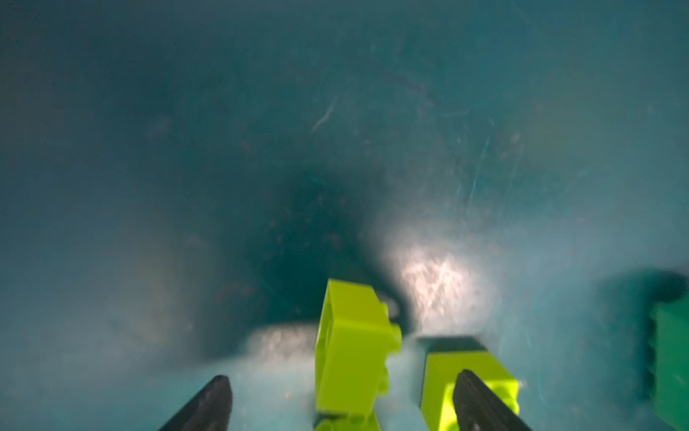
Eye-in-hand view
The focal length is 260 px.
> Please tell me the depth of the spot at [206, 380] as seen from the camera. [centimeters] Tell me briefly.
The depth of the spot at [206, 380] is 10.9 cm.
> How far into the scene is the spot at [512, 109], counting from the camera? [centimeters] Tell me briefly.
From where the picture was taken, the spot at [512, 109] is about 10.1 cm away.
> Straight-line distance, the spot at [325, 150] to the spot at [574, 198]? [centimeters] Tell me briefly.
Measured point to point, the spot at [325, 150] and the spot at [574, 198] are 10.7 cm apart.
